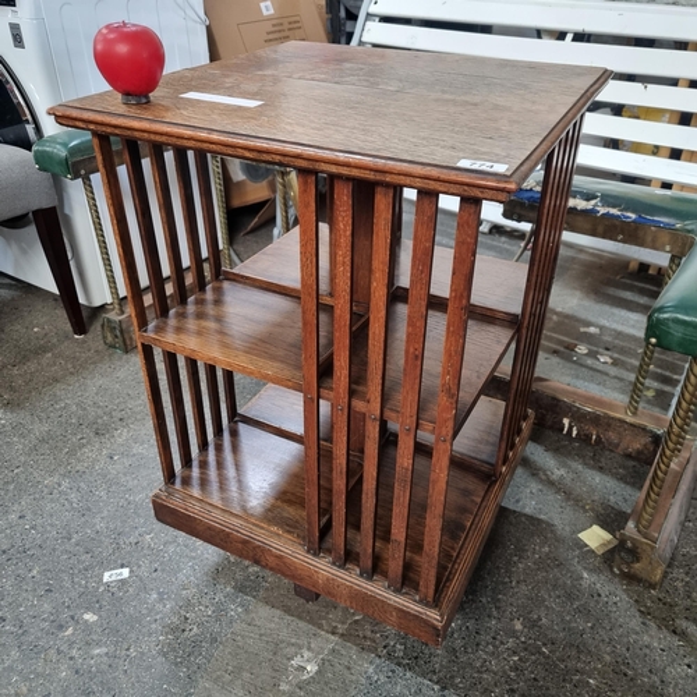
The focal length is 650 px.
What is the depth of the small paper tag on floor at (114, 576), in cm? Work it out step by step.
Edge pixels: (102, 578), (129, 572)
Real span ≈ 6.0 cm
Apparent span = √((129 - 102)² + (578 - 572)²) = 28 px
Depth = focal length · real span / apparent span = 650 · 6.0 / 28 = 139.3 cm
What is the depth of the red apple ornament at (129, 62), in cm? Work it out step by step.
Edge pixels: (129, 22), (129, 103)
Real span ≈ 11.7 cm
Apparent span = 103 - 22 = 81 px
Depth = focal length · real span / apparent span = 650 · 11.7 / 81 = 93.9 cm
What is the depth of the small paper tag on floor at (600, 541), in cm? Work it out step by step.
Edge pixels: (586, 528), (610, 549)
Real span ≈ 7.2 cm
Apparent span = √((610 - 586)² + (549 - 528)²) = 32 px
Depth = focal length · real span / apparent span = 650 · 7.2 / 32 = 146.2 cm
